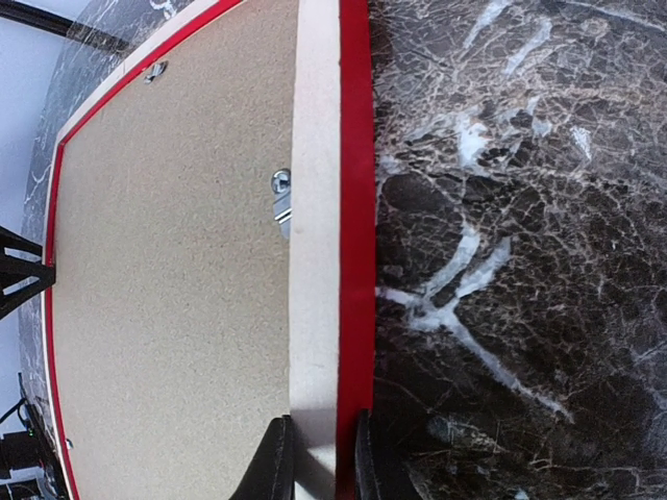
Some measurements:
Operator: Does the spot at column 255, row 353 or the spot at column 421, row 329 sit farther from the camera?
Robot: spot at column 255, row 353
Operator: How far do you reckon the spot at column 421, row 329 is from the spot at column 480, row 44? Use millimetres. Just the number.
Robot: 85
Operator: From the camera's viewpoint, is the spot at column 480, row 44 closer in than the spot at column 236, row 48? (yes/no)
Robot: Yes.
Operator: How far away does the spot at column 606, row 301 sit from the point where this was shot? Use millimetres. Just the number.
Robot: 66
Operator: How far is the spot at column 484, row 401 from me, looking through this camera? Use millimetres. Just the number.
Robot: 82
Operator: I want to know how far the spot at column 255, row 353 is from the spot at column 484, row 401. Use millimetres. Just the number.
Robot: 76
